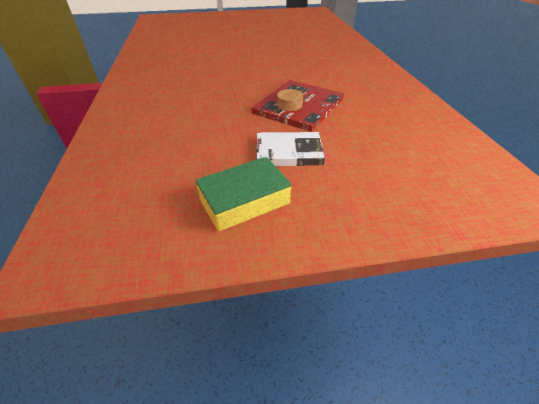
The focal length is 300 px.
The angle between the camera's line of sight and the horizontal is 44 deg.
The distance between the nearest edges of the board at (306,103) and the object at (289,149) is 2.4cm.
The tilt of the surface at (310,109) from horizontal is 0 deg.
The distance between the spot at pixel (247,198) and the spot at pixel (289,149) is 15.6cm.
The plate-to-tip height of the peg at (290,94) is 2.1cm.
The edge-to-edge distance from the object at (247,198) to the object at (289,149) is 2.5cm.
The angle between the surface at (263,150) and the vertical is 90 deg.
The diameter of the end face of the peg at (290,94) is 5.1cm.
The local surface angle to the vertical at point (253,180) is 90 deg.
